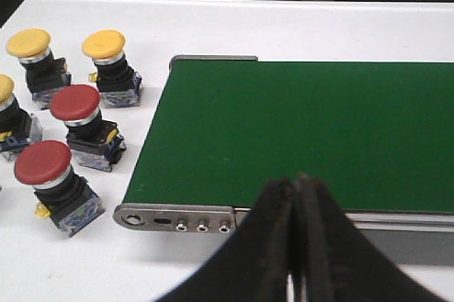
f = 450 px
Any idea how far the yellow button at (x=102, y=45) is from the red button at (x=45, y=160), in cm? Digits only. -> 13
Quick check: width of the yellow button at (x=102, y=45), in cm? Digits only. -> 4
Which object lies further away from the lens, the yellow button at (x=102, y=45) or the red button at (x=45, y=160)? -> yellow button
